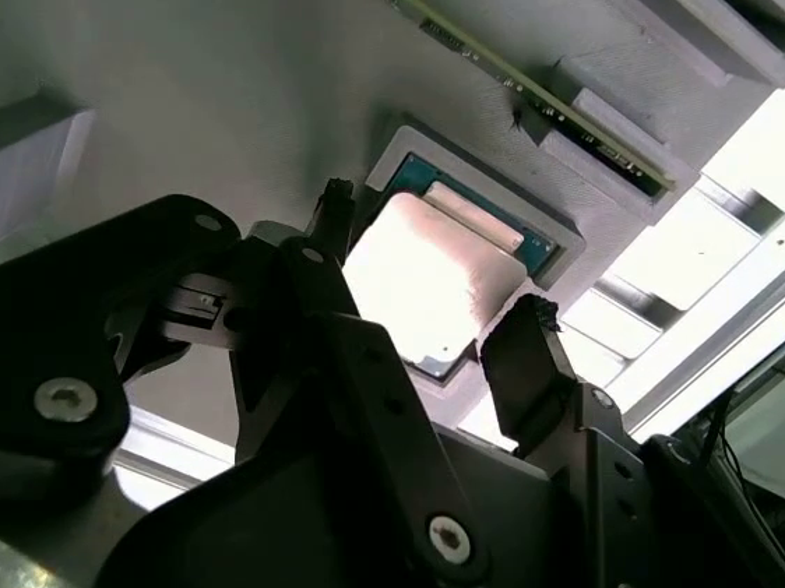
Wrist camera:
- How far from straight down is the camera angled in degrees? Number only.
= 32
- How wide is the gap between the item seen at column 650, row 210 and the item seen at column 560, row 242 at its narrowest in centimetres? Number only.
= 1.1
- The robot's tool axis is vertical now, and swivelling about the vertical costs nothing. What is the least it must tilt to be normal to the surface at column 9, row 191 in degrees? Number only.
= 89
